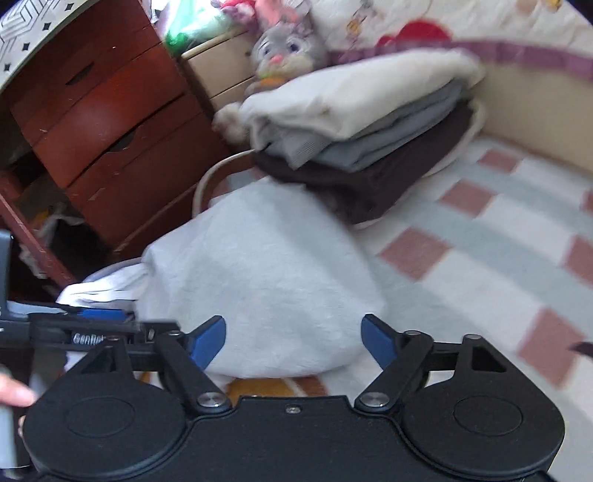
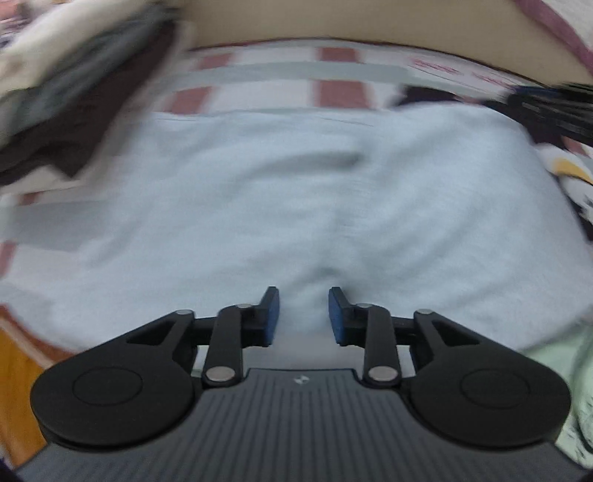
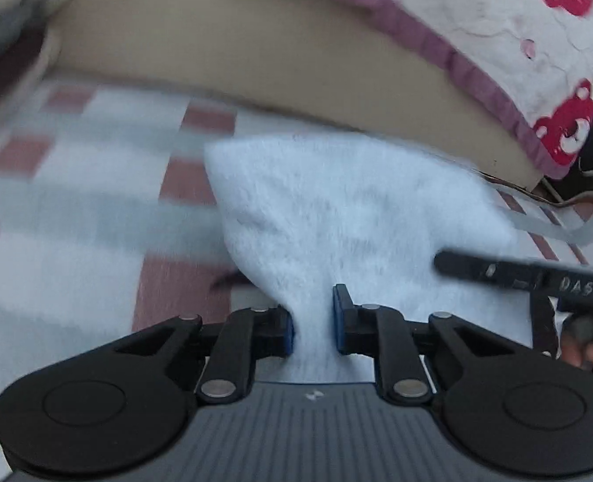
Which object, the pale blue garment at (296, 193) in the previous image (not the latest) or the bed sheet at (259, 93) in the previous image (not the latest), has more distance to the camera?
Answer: The bed sheet is the more distant one.
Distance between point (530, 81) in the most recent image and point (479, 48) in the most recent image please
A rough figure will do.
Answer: Around 16 centimeters, point to point.
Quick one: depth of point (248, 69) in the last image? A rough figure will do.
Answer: The camera is 41 centimeters from point (248, 69) in the last image.
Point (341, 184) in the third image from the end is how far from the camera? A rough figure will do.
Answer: 32 centimeters or so.
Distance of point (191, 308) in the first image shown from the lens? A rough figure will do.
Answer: I'd say 30 centimeters.
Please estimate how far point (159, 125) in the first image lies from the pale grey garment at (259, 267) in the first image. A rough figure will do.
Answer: Looks like 43 centimeters.
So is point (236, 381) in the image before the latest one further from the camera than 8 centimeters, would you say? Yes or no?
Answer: no
